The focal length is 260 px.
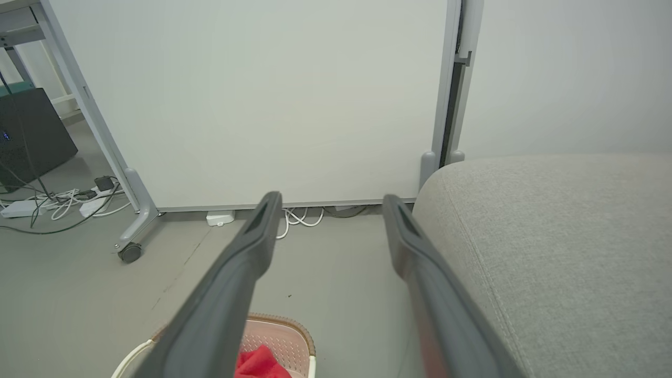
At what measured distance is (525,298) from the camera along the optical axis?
0.757 feet

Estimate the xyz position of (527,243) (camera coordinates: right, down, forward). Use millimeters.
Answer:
(212, 62, 273)

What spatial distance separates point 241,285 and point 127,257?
963 mm

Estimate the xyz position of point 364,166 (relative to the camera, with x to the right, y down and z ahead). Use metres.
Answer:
(0.093, -0.063, 0.775)

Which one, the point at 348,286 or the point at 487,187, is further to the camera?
the point at 348,286

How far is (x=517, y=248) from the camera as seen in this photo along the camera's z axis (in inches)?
10.78

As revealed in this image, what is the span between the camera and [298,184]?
32.39 inches

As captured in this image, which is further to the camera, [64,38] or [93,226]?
[93,226]

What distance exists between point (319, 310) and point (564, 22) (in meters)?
0.87

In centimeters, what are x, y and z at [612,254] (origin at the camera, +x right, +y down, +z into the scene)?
(27.5, 6.7, 23.7)

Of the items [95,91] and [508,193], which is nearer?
[508,193]

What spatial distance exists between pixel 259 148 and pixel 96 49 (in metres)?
0.48

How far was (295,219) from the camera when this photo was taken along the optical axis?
90.6 centimetres

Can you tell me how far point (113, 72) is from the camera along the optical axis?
66.1 cm

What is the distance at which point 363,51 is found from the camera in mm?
611

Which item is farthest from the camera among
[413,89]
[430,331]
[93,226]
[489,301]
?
[93,226]

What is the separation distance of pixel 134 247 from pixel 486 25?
1.15 m

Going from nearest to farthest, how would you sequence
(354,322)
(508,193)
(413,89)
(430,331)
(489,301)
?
1. (430,331)
2. (489,301)
3. (508,193)
4. (354,322)
5. (413,89)

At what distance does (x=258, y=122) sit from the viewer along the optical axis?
0.72m

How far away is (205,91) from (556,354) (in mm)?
811

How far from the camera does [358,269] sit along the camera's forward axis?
70.6 cm

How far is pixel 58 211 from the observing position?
42.36 inches

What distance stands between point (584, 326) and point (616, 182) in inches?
10.24
